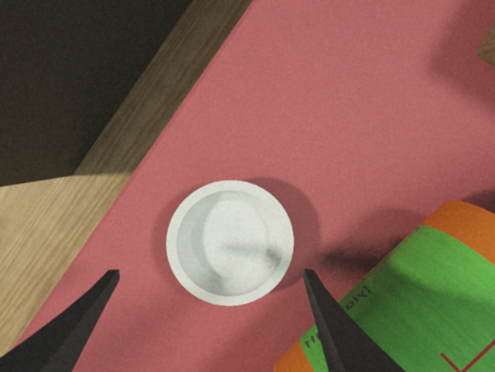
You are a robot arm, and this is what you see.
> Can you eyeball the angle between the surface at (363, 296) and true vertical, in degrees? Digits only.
3
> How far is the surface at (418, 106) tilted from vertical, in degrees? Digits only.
90
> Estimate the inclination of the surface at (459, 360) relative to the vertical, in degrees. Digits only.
67
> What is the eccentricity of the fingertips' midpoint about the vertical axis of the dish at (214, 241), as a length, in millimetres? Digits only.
9
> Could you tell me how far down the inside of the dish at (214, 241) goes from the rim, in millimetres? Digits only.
9
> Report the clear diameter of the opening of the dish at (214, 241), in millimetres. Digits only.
46
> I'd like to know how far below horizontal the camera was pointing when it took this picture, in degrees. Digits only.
83
